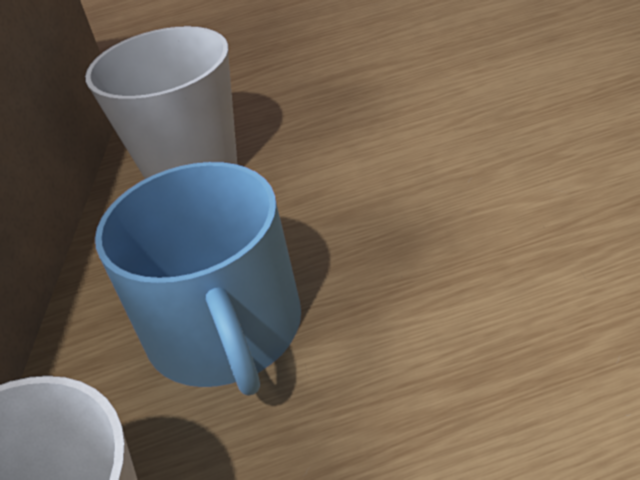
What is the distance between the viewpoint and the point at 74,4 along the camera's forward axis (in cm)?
51.9

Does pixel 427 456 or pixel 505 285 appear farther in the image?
pixel 505 285

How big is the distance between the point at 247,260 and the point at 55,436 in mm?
108

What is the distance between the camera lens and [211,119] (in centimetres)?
44.7

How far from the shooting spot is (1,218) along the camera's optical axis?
1.263ft

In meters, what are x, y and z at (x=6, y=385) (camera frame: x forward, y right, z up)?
(0.268, -0.119, -0.055)

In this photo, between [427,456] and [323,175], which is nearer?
[427,456]

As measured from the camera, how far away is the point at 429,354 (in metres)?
0.359

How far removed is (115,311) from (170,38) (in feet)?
0.633

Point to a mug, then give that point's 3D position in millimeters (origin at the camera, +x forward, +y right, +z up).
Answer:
(191,240), at (408, -74, 0)

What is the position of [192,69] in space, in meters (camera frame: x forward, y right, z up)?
(0.494, -0.089, 0.119)

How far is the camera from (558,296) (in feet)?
1.231

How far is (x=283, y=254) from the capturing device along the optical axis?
0.354 m

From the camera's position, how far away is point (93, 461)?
28.9 cm

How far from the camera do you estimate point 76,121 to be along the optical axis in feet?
1.637

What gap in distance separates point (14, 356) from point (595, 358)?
0.986ft

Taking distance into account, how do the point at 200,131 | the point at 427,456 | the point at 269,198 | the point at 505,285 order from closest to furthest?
the point at 427,456, the point at 269,198, the point at 505,285, the point at 200,131

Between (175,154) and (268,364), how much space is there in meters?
0.159
